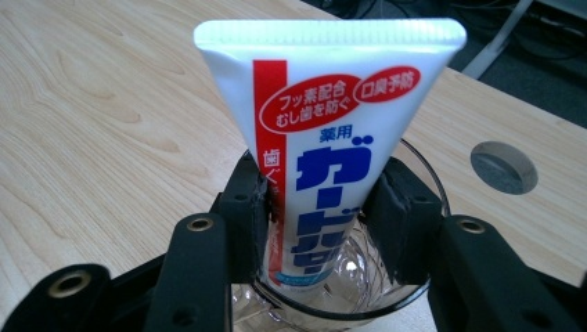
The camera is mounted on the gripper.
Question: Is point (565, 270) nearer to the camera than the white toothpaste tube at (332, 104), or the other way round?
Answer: The white toothpaste tube at (332, 104)

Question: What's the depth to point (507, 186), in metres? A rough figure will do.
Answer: About 0.23 m

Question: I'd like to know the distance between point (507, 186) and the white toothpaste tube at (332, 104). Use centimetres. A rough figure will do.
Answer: About 23 cm

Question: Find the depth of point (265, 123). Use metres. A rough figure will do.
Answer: About 0.07 m

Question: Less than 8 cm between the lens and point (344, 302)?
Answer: No

